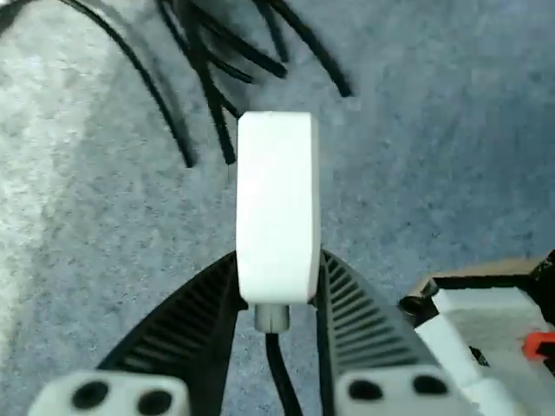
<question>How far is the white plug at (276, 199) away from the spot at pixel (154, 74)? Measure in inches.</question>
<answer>4.4 in</answer>
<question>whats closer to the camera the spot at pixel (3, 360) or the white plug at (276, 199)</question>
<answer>The white plug at (276, 199)</answer>
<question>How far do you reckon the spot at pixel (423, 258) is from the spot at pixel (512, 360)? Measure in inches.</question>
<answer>3.2 in</answer>
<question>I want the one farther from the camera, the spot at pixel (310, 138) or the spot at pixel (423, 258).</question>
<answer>The spot at pixel (423, 258)</answer>
